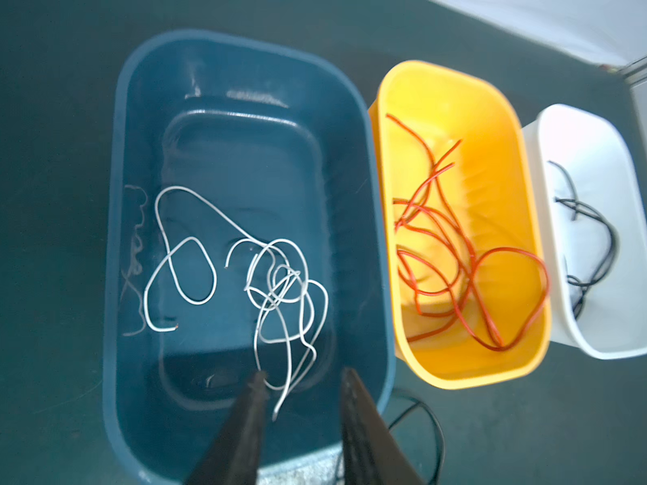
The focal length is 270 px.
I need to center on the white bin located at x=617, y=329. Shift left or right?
Right, as far as I can tell.
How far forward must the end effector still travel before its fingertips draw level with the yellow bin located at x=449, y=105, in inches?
9.3 in.
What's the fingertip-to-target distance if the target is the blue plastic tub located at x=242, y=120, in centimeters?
20.3 cm.
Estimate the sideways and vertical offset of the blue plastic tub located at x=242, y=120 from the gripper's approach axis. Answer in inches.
It's 1.8 in to the left and 2.5 in up.
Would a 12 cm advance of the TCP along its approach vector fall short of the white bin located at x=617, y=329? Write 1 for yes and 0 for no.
1
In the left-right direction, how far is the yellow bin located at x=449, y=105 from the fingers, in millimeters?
From here, 155 mm to the right.
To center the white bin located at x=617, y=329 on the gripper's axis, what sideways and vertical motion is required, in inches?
In the gripper's frame, pointing the fingers straight at the white bin located at x=617, y=329 calls for a shift of 14.3 in to the right and 5.6 in down.
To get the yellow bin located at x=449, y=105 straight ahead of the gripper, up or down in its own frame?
In the gripper frame, the vertical direction toward the yellow bin located at x=449, y=105 is up.
